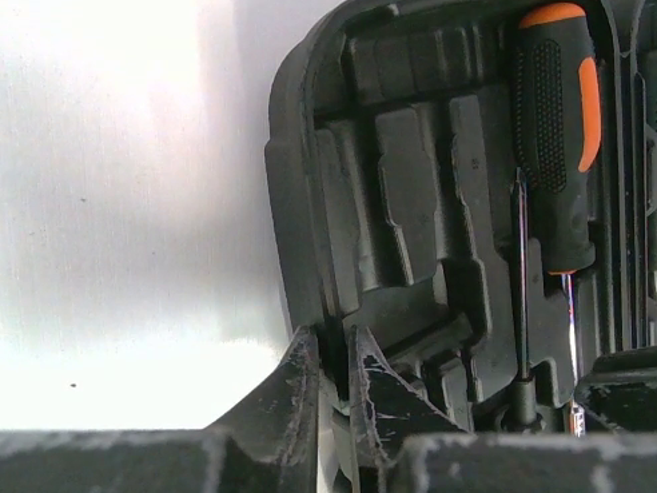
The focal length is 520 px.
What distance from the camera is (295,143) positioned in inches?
5.14

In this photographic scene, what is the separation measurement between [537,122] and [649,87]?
91 millimetres

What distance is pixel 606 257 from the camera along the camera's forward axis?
8.38 inches

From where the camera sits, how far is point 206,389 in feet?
0.50

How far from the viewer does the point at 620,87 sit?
0.651ft

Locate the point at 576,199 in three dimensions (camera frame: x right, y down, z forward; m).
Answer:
(0.093, -0.017, 0.192)

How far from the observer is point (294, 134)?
13.1cm

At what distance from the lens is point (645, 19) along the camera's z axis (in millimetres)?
223

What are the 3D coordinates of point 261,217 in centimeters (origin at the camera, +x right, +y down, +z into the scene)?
(-2.0, -0.9, 15.6)

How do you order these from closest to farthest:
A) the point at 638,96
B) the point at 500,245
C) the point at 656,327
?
the point at 500,245 < the point at 638,96 < the point at 656,327

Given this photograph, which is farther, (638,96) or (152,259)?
(638,96)

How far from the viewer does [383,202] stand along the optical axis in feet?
0.48

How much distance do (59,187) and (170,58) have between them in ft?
0.14

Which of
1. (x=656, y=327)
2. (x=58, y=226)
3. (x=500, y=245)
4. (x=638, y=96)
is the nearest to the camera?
(x=58, y=226)

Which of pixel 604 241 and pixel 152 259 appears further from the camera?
pixel 604 241

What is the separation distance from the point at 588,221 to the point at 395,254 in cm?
10.6

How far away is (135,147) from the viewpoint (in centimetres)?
13.5

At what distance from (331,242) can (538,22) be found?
0.351 ft

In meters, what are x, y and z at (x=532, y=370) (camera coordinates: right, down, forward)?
(0.081, 0.049, 0.201)

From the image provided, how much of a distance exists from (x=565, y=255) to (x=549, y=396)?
0.191 feet

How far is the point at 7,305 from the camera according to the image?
0.403ft

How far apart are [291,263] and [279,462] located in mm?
84

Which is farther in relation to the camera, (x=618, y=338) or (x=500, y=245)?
(x=618, y=338)
